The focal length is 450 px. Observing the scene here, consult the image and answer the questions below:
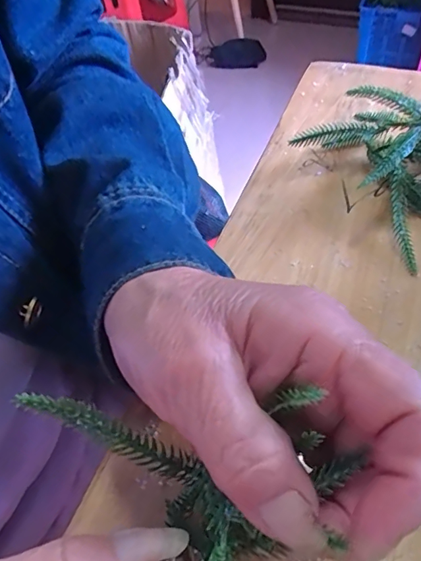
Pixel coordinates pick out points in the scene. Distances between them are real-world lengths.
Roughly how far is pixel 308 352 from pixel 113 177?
0.13 metres

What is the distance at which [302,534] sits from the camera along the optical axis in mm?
113

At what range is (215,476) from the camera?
11.9 cm

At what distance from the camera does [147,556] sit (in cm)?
12.6

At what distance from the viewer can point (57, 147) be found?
0.761 ft

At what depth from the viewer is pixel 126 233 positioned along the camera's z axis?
179mm

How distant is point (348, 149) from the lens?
0.37m

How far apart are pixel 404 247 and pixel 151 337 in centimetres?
21.4

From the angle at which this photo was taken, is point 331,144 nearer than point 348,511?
No

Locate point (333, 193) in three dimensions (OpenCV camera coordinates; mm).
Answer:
(95, -65, 343)

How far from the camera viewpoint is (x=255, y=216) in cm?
32.9

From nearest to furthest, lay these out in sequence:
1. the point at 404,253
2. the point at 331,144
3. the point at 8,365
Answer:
the point at 8,365
the point at 404,253
the point at 331,144

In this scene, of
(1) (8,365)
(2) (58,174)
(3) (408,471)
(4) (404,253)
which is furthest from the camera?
(4) (404,253)

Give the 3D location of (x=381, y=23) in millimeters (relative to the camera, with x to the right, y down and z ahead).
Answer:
(737, -1082, 1961)

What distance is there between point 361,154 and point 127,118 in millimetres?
206

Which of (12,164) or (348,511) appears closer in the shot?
(348,511)

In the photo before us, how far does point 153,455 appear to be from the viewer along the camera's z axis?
164 millimetres

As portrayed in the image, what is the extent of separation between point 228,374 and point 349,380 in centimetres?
3.3

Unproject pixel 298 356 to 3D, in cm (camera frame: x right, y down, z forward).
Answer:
(2.5, 2.2, 12.4)

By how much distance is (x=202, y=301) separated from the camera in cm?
13.9

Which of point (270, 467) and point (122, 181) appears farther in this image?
point (122, 181)

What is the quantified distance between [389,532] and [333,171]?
0.989ft
